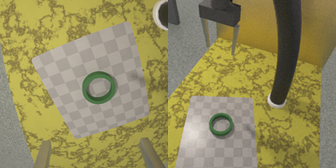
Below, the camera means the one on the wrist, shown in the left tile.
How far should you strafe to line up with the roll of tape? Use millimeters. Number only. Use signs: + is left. -63
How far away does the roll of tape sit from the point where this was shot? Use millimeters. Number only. 452
